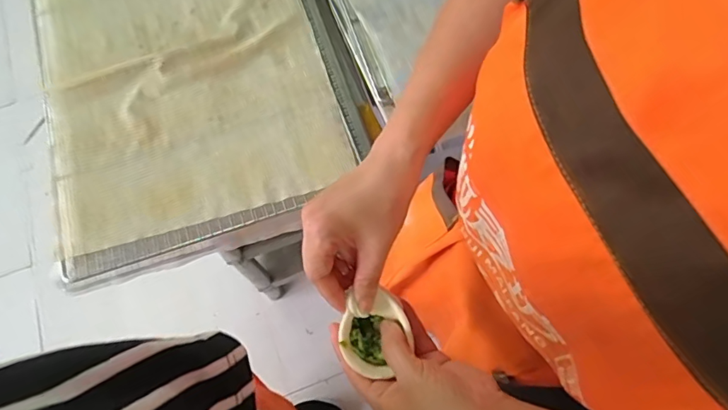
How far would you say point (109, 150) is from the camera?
64.9 centimetres

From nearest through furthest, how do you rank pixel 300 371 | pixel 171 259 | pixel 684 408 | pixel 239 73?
pixel 684 408
pixel 171 259
pixel 239 73
pixel 300 371

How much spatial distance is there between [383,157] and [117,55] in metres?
0.536

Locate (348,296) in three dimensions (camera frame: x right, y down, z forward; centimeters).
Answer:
(-1.2, 7.1, 38.7)

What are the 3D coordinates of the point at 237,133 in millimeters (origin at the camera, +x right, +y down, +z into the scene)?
(-172, -97, 673)

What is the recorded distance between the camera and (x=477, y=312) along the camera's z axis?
0.465 m

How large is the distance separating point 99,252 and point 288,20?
42.2cm

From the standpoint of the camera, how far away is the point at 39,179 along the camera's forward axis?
1468 millimetres

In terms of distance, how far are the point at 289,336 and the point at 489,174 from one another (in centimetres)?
110.0

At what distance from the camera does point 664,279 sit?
205mm

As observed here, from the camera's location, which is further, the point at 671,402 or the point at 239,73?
the point at 239,73

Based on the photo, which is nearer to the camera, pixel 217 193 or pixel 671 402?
pixel 671 402

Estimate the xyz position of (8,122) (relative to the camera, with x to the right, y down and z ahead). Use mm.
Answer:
(-1097, -254, 1535)

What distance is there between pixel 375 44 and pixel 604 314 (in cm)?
55.2

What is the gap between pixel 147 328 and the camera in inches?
47.35

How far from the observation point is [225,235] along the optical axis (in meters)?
0.636

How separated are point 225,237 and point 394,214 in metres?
0.336

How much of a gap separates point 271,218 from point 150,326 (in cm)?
73.6

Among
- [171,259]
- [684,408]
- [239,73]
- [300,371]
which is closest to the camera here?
[684,408]

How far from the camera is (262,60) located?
2.337 feet

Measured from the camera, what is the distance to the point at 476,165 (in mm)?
319

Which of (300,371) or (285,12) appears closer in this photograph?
(285,12)

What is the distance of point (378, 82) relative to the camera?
26.73 inches
